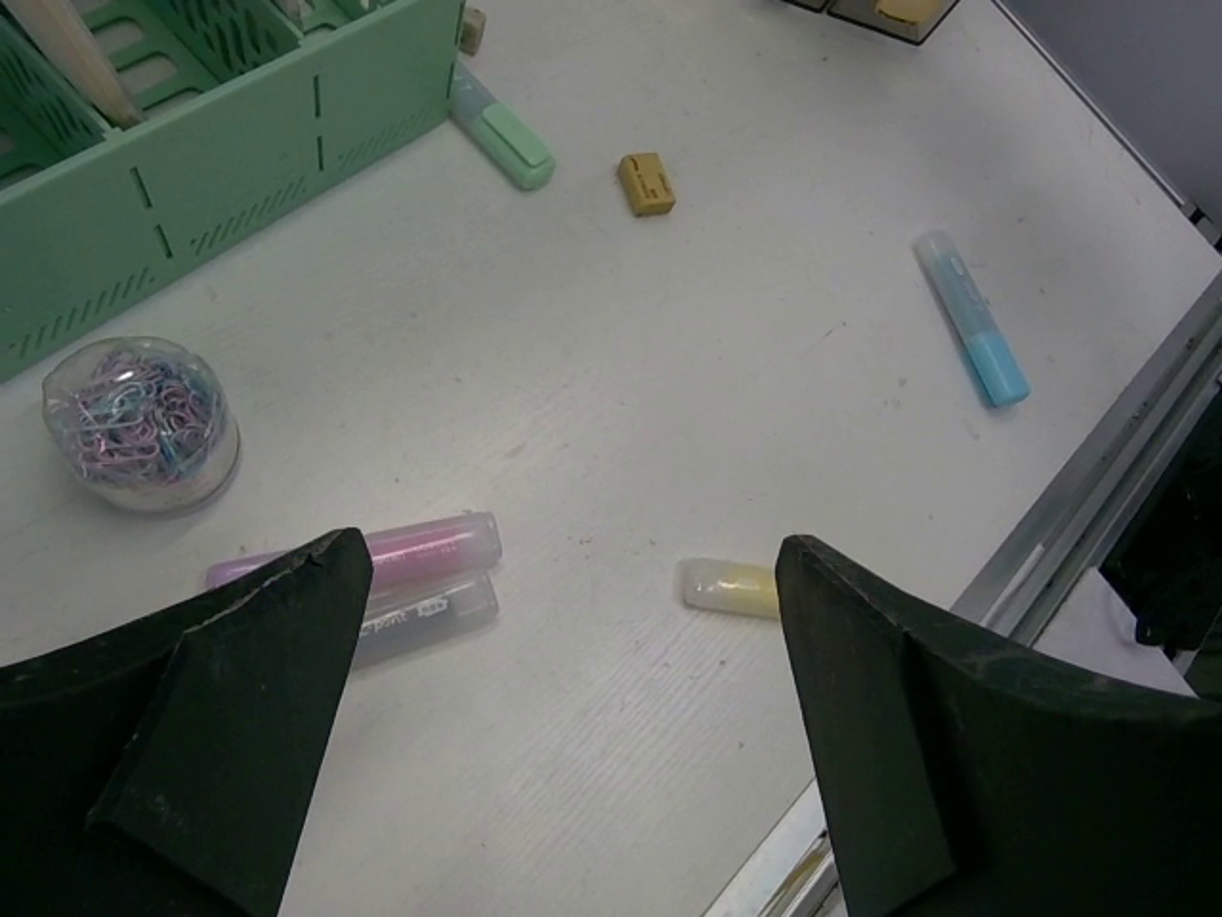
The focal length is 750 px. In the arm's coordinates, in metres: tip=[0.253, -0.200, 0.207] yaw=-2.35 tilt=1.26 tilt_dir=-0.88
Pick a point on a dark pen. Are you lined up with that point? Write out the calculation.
Dark pen: at (411, 616)
Spot straight below the gripper: (451, 654)
Offset right in the image ≈ -0.018 m
Offset up in the image ≈ 0.013 m
Image right, in the arm's axes = (cos(yaw), sin(yaw)) = (cos(-2.35), sin(-2.35)) = (-0.703, -0.711)
Image up, in the arm's axes = (-sin(yaw), cos(yaw)) = (0.711, -0.703)
Move = offset right * image right + offset up * image up = -0.018 * (-0.703, -0.711) + 0.013 * (0.711, -0.703) = (0.022, 0.004) m
Goal = tip + move = (0.253, -0.200) + (0.022, 0.004) = (0.275, -0.196) m
Length of the move = sqrt(0.022^2 + 0.004^2) = 0.022 m
Lined up (within 0.02 m)? 0.022 >= 0.02, so no
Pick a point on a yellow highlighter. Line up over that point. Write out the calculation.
Yellow highlighter: at (732, 587)
Spot straight below the gripper: (451, 654)
Offset right in the image ≈ 0.128 m
Offset up in the image ≈ 0.035 m
Image right, in the arm's axes = (cos(yaw), sin(yaw)) = (cos(-2.35), sin(-2.35)) = (-0.703, -0.711)
Image up, in the arm's axes = (-sin(yaw), cos(yaw)) = (0.711, -0.703)
Move = offset right * image right + offset up * image up = 0.128 * (-0.703, -0.711) + 0.035 * (0.711, -0.703) = (-0.065, -0.116) m
Goal = tip + move = (0.253, -0.200) + (-0.065, -0.116) = (0.188, -0.316) m
Length of the move = sqrt((-0.065)^2 + (-0.116)^2) = 0.133 m
Lined up before the move (within 0.02 m)? 0.133 >= 0.02, so no
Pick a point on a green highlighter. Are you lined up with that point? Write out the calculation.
Green highlighter: at (501, 138)
Spot straight below the gripper: (451, 654)
Offset right in the image ≈ 0.003 m
Offset up in the image ≈ 0.259 m
Image right, in the arm's axes = (cos(yaw), sin(yaw)) = (cos(-2.35), sin(-2.35)) = (-0.703, -0.711)
Image up, in the arm's axes = (-sin(yaw), cos(yaw)) = (0.711, -0.703)
Move = offset right * image right + offset up * image up = 0.003 * (-0.703, -0.711) + 0.259 * (0.711, -0.703) = (0.182, -0.184) m
Goal = tip + move = (0.253, -0.200) + (0.182, -0.184) = (0.435, -0.384) m
Length of the move = sqrt(0.182^2 + (-0.184)^2) = 0.259 m
Lined up (within 0.02 m)? 0.259 >= 0.02, so no
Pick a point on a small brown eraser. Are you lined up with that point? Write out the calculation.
Small brown eraser: at (650, 184)
Spot straight below the gripper: (451, 654)
Offset right in the image ≈ 0.086 m
Offset up in the image ≈ 0.253 m
Image right, in the arm's axes = (cos(yaw), sin(yaw)) = (cos(-2.35), sin(-2.35)) = (-0.703, -0.711)
Image up, in the arm's axes = (-sin(yaw), cos(yaw)) = (0.711, -0.703)
Move = offset right * image right + offset up * image up = 0.086 * (-0.703, -0.711) + 0.253 * (0.711, -0.703) = (0.119, -0.239) m
Goal = tip + move = (0.253, -0.200) + (0.119, -0.239) = (0.372, -0.439) m
Length of the move = sqrt(0.119^2 + (-0.239)^2) = 0.267 m
Lined up (within 0.02 m)? 0.267 >= 0.02, so no
